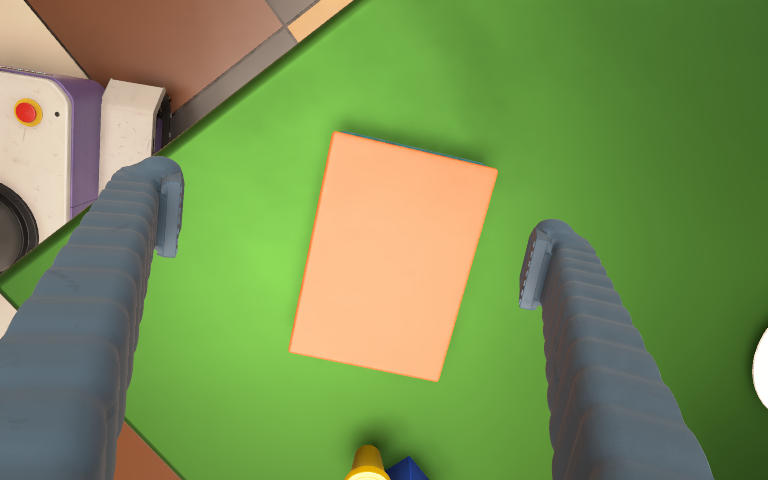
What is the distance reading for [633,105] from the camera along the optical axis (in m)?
0.463

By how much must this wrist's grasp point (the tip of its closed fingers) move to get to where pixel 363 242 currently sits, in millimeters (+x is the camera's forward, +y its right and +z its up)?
(147, -3, -8)

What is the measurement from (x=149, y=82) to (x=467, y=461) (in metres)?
0.997

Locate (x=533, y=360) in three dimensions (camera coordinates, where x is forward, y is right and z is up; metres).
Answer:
(0.524, 0.148, -0.119)

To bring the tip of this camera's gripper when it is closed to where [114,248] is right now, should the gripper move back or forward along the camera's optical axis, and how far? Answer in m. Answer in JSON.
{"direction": "back", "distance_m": 0.146}

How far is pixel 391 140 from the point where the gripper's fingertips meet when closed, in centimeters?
18.4

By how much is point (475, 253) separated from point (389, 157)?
130 mm

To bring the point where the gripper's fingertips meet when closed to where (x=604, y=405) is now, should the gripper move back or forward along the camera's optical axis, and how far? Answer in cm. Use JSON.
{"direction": "back", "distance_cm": 18.7}

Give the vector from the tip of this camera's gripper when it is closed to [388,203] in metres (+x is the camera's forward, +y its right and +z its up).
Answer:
(0.138, 0.018, 0.024)

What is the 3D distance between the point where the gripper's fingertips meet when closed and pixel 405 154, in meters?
0.147

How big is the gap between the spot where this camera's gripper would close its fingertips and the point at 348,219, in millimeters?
142

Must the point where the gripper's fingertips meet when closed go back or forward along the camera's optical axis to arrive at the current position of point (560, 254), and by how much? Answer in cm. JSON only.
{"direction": "back", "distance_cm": 4.8}

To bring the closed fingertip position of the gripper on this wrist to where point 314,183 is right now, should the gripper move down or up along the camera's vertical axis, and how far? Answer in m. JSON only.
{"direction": "up", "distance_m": 0.044}

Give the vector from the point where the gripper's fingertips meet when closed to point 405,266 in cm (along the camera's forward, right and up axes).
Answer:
(15.3, 3.3, -2.9)

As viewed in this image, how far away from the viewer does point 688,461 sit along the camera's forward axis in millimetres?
99

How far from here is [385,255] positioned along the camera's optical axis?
453 mm

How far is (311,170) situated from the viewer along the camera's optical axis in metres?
0.472

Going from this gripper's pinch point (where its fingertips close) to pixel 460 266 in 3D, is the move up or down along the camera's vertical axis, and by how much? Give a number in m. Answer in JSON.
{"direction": "down", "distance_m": 0.029}

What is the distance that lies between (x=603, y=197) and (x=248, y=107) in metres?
0.327

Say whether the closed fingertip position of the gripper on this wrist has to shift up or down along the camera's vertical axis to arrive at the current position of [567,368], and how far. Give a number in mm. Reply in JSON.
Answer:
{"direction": "down", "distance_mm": 42}
